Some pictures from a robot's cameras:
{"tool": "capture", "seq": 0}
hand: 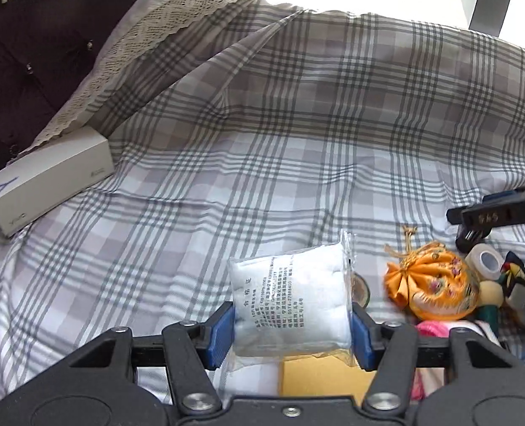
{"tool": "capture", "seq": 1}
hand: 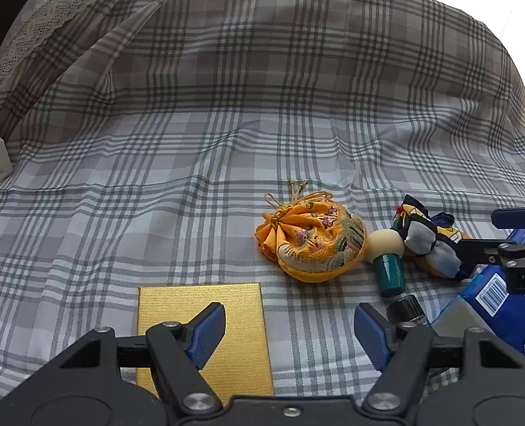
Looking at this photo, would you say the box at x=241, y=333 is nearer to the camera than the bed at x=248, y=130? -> Yep.
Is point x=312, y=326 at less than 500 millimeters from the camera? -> Yep.
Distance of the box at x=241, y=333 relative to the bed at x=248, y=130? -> ~279 millimeters.
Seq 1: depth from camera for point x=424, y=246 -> ~247 millimeters.
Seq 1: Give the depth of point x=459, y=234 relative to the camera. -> ~259 millimeters.
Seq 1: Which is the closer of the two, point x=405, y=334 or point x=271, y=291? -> Point x=405, y=334.
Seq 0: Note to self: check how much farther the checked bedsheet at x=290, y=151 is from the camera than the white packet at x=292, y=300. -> ~297 millimeters.
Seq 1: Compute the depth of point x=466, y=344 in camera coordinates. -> ~73 millimeters.
